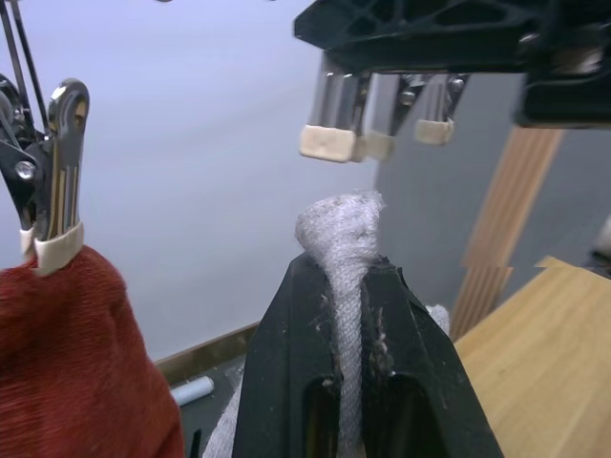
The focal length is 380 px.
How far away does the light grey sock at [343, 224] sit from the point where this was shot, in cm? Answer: ~8.1 cm
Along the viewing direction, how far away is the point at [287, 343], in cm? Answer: ~6.3 cm
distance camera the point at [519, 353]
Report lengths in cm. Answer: ~33.5 cm
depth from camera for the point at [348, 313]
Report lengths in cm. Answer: ~7.0 cm
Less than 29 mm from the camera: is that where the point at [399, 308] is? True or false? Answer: false
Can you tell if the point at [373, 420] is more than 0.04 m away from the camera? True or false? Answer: true
